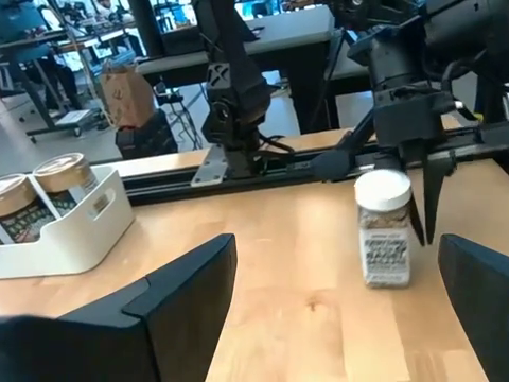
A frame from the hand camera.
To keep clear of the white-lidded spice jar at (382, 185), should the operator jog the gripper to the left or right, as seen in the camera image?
left
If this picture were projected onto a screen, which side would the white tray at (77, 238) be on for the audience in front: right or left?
left
